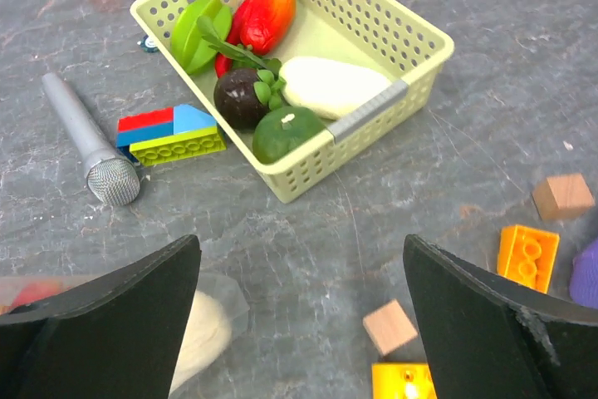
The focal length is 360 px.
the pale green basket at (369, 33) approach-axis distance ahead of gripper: 32 cm
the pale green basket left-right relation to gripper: right
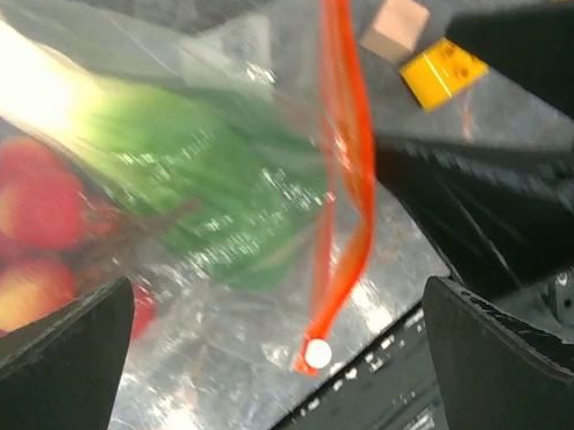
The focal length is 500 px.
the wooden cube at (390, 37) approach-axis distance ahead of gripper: 22 cm
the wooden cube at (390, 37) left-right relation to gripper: right
